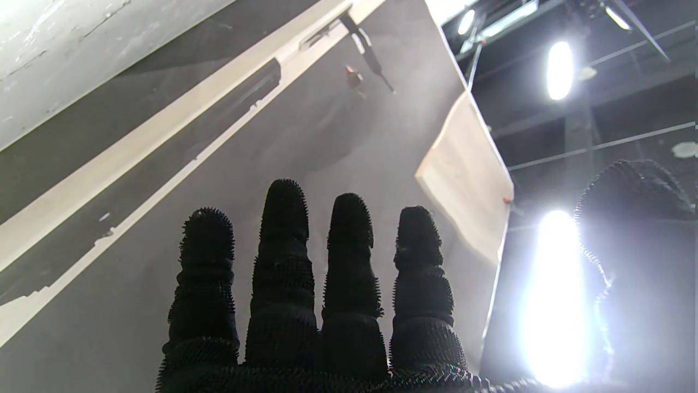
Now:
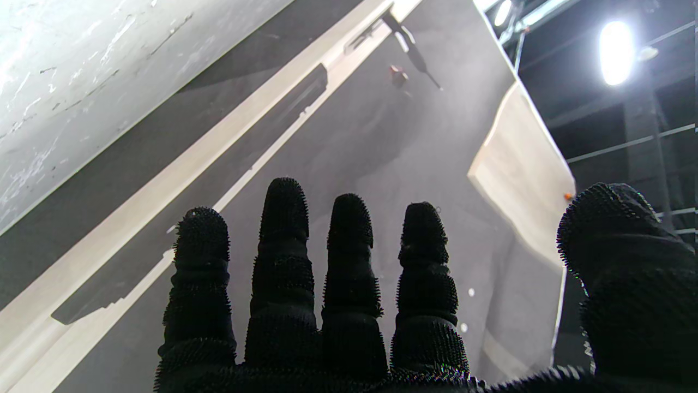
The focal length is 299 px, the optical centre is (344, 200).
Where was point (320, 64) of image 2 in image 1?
[274, 59]
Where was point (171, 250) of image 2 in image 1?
[104, 238]
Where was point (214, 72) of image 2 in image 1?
[159, 58]
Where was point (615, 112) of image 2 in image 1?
[556, 125]
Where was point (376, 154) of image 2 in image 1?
[327, 151]
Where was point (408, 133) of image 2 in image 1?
[359, 133]
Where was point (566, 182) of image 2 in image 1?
[506, 187]
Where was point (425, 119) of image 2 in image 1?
[377, 120]
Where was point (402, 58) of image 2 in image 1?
[358, 59]
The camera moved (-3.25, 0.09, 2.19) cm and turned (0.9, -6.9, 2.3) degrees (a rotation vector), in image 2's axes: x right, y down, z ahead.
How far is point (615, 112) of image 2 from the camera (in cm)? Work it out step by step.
In image 1: (556, 125)
Lens distortion: small
With the camera's turn undone = (556, 125) rotated by (-0.9, 6.9, -2.3) degrees = (611, 113)
Shift in x = 611 - 615 = -4 px, too small to triangulate
Depth by eye ~ 269.3 cm
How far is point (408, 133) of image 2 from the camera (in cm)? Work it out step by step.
In image 1: (359, 133)
Lens distortion: small
With the camera's turn undone = (359, 133) rotated by (-0.9, 6.9, -2.3) degrees = (393, 136)
Shift in x = 393 - 408 = -15 px
Pixels from centre = 393 - 344 = 49 px
Depth = (focal length * move right - pixels from centre * move ahead) / shift = (299 * (-3.25) - 49 * 2.19) / (-15) = (-971.75 - 107.31) / (-15) = -1079.06 / (-15) = 71.9 cm
